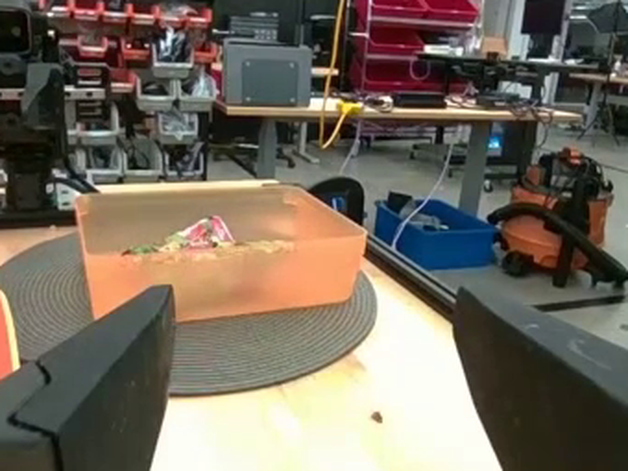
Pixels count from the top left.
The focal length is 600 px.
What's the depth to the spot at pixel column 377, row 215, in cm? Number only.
328.4
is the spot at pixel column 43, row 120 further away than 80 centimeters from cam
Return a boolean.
False
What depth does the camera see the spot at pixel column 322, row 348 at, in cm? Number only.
48.7
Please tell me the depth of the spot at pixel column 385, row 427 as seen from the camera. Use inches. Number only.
15.9
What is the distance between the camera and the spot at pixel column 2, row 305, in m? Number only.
0.274
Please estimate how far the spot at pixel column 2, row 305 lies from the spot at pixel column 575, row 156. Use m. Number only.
2.937
